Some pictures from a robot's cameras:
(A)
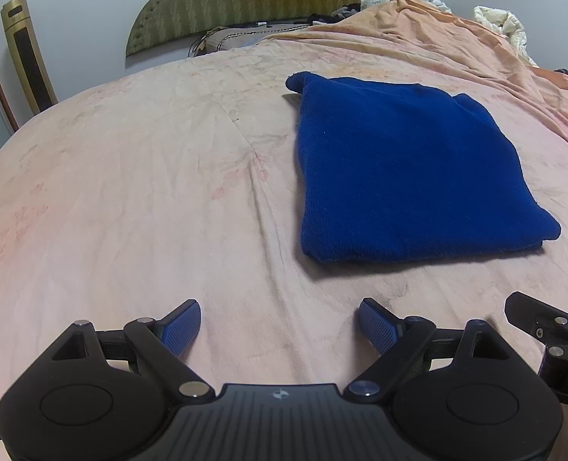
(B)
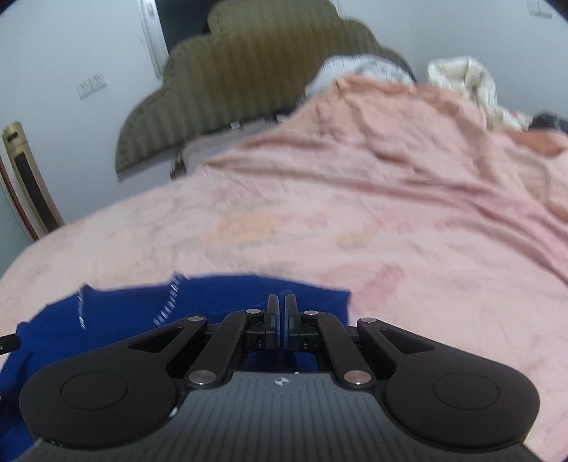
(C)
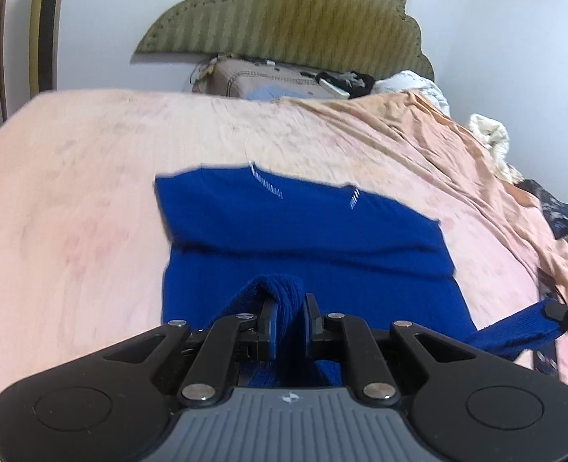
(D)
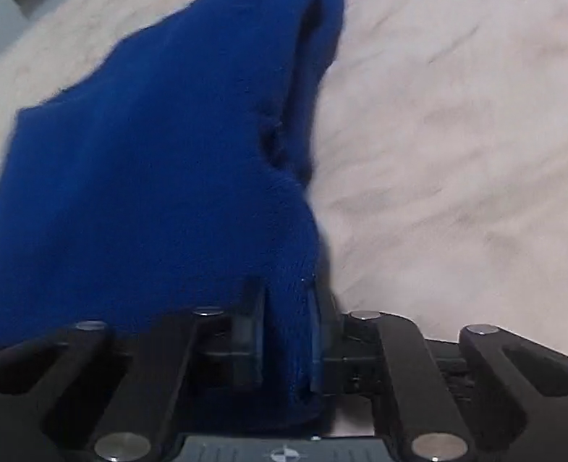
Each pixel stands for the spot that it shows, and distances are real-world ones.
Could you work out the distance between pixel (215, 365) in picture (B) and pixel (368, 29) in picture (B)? roughly 1987 millimetres
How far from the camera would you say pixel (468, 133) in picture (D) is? roughly 165 millimetres
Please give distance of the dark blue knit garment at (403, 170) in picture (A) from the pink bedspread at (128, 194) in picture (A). roughly 232 millimetres
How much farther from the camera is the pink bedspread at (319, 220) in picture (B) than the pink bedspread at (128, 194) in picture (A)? 78 millimetres
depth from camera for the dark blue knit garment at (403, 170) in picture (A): roughly 187 millimetres
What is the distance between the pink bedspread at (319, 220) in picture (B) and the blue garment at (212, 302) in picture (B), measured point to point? roughly 157 millimetres
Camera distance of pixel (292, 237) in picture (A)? roughly 189 millimetres
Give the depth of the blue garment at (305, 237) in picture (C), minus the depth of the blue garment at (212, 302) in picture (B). 186 millimetres
